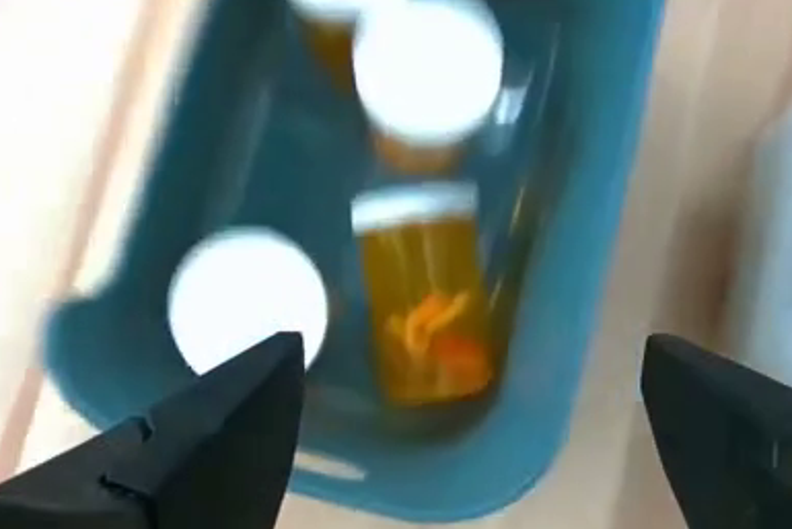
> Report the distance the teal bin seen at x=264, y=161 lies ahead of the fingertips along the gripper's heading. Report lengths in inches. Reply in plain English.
That'd be 6.2 inches.
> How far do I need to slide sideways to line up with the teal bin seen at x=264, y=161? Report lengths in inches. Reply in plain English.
Looks like 2.9 inches to the left.
